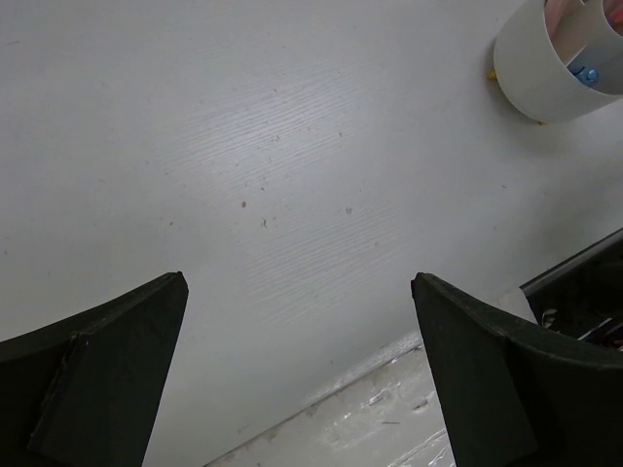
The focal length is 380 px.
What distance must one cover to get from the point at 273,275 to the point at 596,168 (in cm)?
44.0

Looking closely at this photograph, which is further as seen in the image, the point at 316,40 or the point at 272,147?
the point at 316,40

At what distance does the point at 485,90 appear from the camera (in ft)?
1.512

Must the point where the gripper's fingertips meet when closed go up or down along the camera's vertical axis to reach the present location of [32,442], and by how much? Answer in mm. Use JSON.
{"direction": "down", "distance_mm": 23}

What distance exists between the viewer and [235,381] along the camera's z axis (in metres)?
0.355

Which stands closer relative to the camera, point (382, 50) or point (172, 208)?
point (172, 208)

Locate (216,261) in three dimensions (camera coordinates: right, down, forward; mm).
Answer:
(-93, 21, 363)

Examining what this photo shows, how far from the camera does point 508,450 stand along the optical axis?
0.081 m

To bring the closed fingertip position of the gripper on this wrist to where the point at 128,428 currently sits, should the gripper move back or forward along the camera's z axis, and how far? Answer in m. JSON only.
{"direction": "back", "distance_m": 0.045}

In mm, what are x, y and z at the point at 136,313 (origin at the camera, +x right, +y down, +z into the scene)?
(-52, 22, 110)

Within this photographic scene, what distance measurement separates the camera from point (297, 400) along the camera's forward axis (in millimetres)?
367

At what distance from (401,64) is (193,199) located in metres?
0.281

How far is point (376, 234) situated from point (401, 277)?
0.175 ft

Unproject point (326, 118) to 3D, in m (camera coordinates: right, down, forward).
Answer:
(0.013, -0.129, 0.407)

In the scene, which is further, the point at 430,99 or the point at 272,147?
the point at 430,99

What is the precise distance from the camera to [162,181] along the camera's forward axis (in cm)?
36.0

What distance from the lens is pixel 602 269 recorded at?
0.440 meters

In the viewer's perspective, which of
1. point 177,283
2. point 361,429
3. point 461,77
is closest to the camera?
point 177,283

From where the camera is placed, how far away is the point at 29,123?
33.8 centimetres

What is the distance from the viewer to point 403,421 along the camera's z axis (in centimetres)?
39.0

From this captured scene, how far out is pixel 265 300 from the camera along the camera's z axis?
370 millimetres

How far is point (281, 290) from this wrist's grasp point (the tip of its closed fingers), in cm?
23.0

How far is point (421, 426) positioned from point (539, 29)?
420 mm

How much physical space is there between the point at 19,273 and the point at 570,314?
57.6cm

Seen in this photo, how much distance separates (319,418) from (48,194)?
32.6 centimetres

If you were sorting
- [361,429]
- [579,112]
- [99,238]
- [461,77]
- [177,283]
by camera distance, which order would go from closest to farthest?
[177,283]
[99,238]
[361,429]
[579,112]
[461,77]

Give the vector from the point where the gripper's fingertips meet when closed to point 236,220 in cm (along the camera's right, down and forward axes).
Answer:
(-7.0, -3.5, 22.3)
